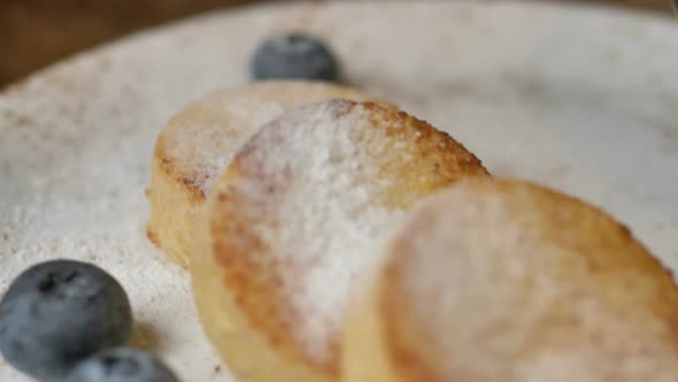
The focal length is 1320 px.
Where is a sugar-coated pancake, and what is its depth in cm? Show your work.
Pixel: (214, 150)
Opposite edges: (149, 219), (301, 81)
Apparent size = sqrt((301 - 149)**2 + (219 - 81)**2) = 205 px
True size ~ 3.2 cm
Distance from the camera = focal length * true size / apparent size = 1320 * 3.2 / 205 = 20.6 cm
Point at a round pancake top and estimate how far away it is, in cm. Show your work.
Pixel: (322, 211)
Opposite edges: (244, 310), (400, 112)
Apparent size = sqrt((400 - 244)**2 + (310 - 112)**2) = 252 px
True size ~ 3.3 cm
Distance from the camera = focal length * true size / apparent size = 1320 * 3.3 / 252 = 17.3 cm
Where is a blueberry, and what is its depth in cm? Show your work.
Pixel: (294, 59)
Opposite edges: (254, 56), (336, 61)
Apparent size = sqrt((336 - 254)**2 + (61 - 56)**2) = 82 px
True size ~ 1.6 cm
Distance from the camera = focal length * true size / apparent size = 1320 * 1.6 / 82 = 25.8 cm
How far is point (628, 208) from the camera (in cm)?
22.7
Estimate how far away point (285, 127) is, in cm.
18.1
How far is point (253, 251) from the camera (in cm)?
17.2
